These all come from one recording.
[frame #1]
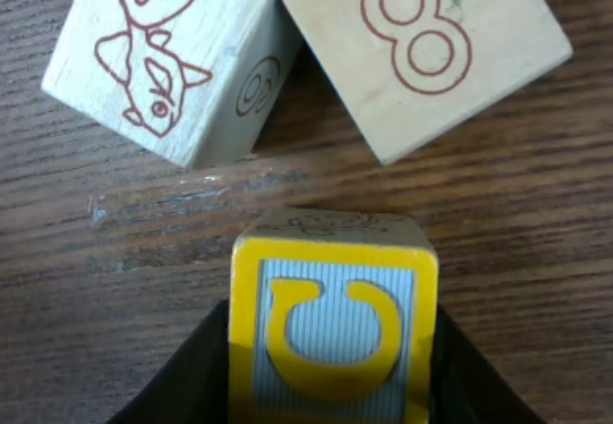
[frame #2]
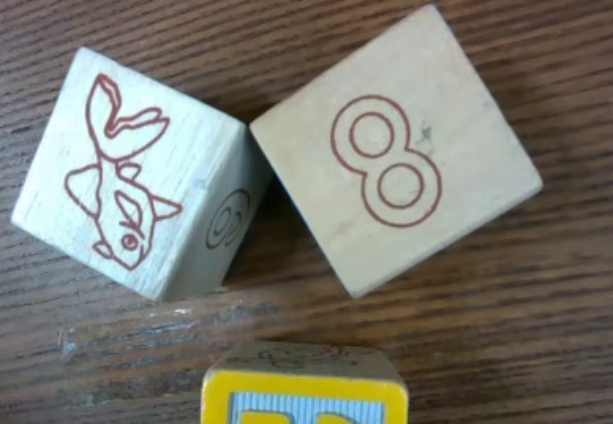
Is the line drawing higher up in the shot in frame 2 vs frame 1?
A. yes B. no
B
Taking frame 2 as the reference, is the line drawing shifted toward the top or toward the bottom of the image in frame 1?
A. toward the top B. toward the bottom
A
